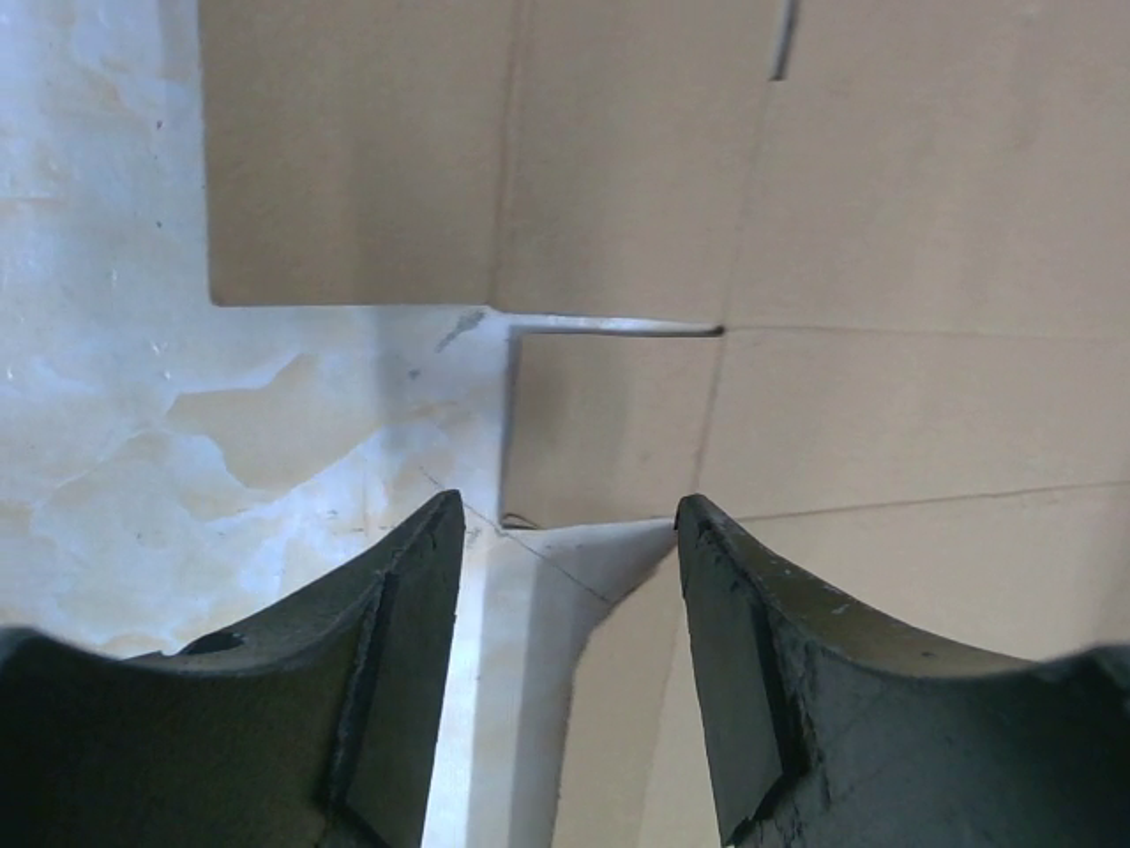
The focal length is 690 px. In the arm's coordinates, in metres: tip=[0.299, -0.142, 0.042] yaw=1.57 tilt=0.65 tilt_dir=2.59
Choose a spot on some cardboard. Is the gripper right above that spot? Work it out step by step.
Cardboard: pixel (610, 407)
Going straight down, the gripper lands at: (531, 459)
Error right in the image ≈ 0.022 m
Error up in the image ≈ 0.011 m
Image right, in the arm's axes = (cos(yaw), sin(yaw)) = (cos(1.57), sin(1.57)) = (0.001, 1.000)
Image up, in the arm's axes = (-sin(yaw), cos(yaw)) = (-1.000, 0.001)
Move = error right × image right + error up × image up = 0.022 × (0.001, 1.000) + 0.011 × (-1.000, 0.001) = (-0.011, 0.022) m
Target = tip + move = (0.299, -0.142) + (-0.011, 0.022) = (0.288, -0.120) m
Length of the move = √((-0.011)² + 0.022²) = 0.025 m
Lined up (within 0.02 m)? 0.025 ≥ 0.02, so no
